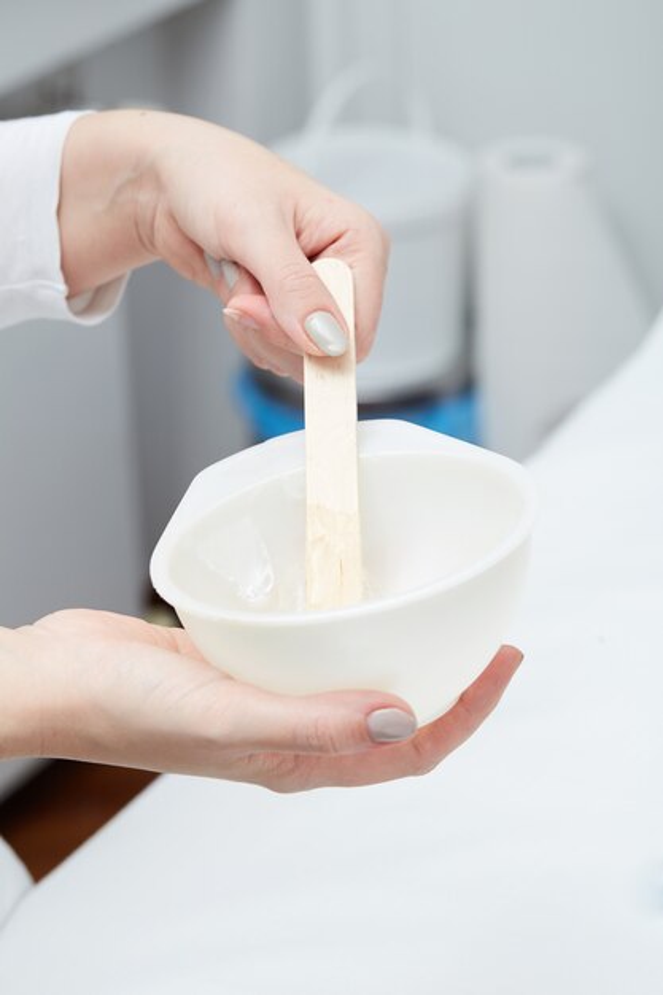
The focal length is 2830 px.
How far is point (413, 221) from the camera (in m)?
2.013
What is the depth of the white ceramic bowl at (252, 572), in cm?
94.8
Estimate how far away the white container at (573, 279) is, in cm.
197.7
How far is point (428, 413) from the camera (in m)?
2.054
